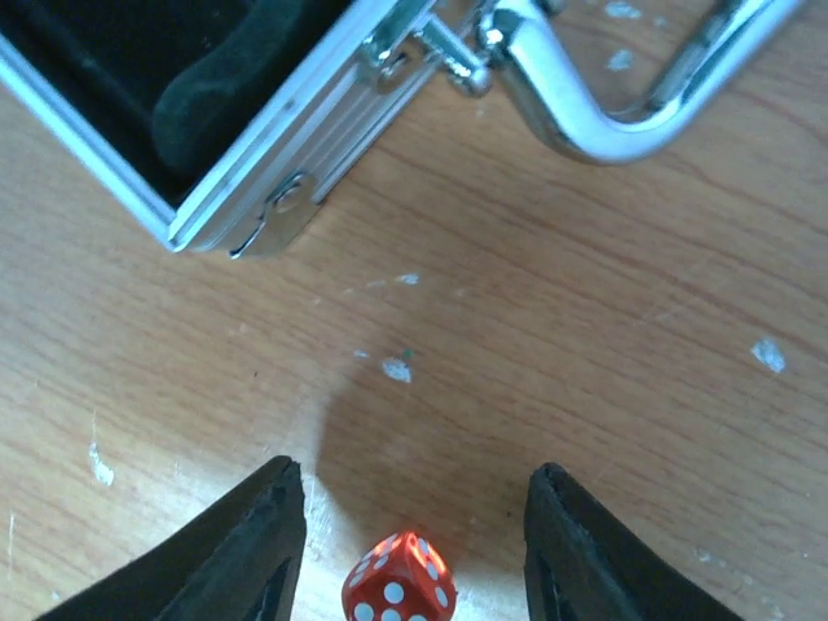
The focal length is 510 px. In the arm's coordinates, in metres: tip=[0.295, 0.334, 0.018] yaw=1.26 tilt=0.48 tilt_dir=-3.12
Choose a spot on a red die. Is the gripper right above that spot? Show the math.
Red die: at (397, 577)
Spot straight below the gripper: (426, 470)
Offset right in the picture ≈ -0.003 m
Offset up in the picture ≈ -0.014 m
Picture right, in the arm's axes = (cos(yaw), sin(yaw)) = (cos(1.26), sin(1.26)) = (0.306, 0.952)
Picture up, in the arm's axes = (-sin(yaw), cos(yaw)) = (-0.952, 0.306)
Move = offset right × picture right + offset up × picture up = -0.003 × (0.306, 0.952) + (-0.014) × (-0.952, 0.306) = (0.012, -0.007) m
New position = tip + move = (0.295, 0.334) + (0.012, -0.007) = (0.307, 0.327) m
Distance to move = √(0.012² + (-0.007)²) = 0.014 m
Lined up (within 0.02 m)? 0.014 < 0.02, so yes
